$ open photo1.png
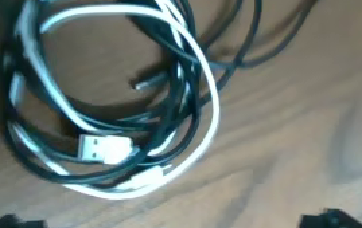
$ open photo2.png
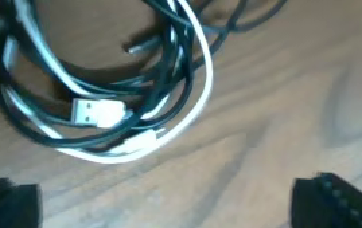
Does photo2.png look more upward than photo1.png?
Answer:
No.
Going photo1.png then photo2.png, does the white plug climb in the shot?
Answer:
Yes.
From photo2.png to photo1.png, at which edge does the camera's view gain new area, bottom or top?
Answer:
Top.
